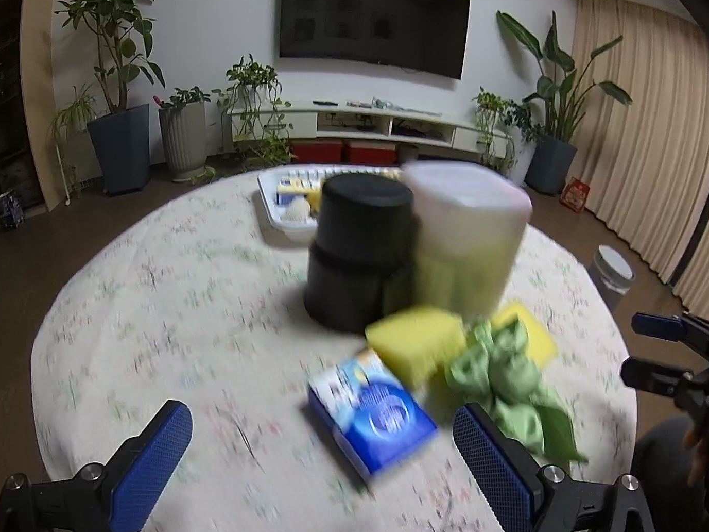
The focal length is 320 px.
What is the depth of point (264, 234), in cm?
36.8
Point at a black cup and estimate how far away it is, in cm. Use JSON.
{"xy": [357, 253], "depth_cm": 21.7}
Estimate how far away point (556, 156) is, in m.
1.805
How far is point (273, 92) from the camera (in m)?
1.535
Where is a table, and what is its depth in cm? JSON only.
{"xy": [179, 315], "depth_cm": 26.5}
